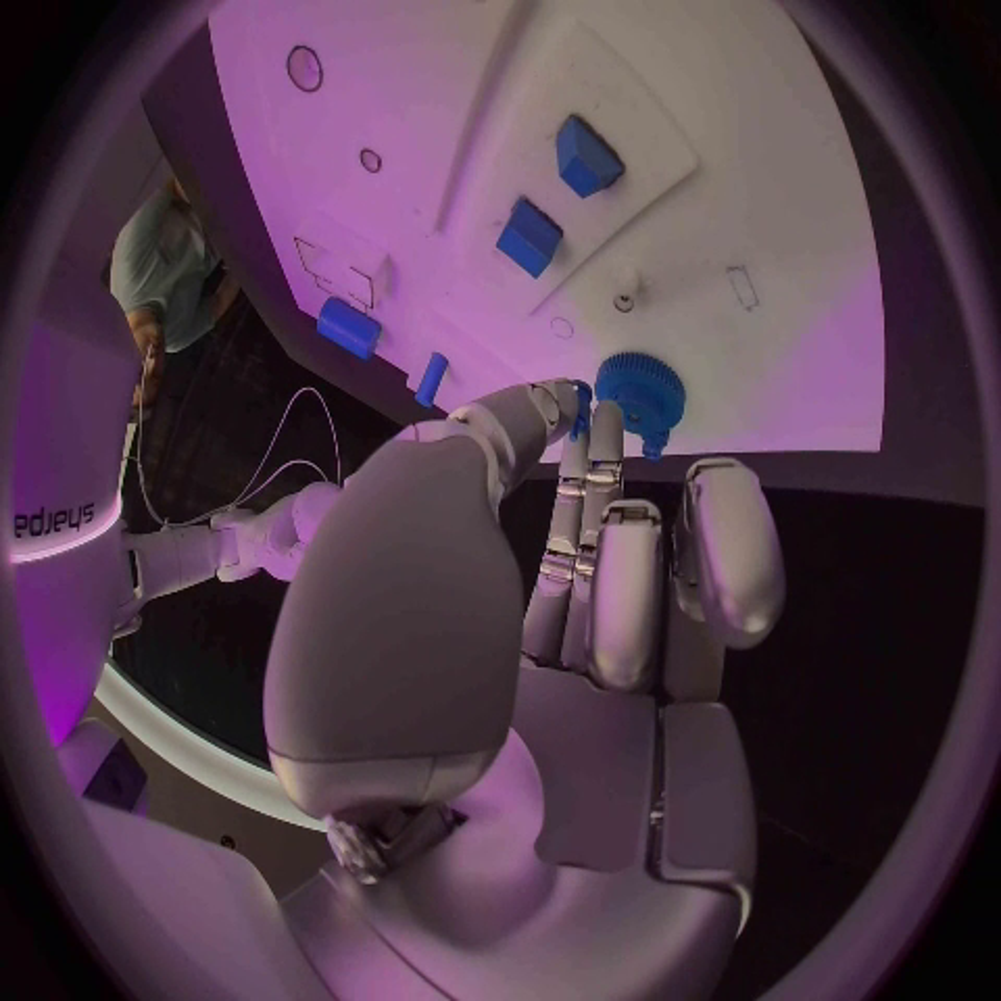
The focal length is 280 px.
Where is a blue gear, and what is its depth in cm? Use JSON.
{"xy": [647, 391], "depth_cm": 14.8}
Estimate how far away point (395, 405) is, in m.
0.55
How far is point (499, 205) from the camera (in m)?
0.10
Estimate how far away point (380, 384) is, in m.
0.47
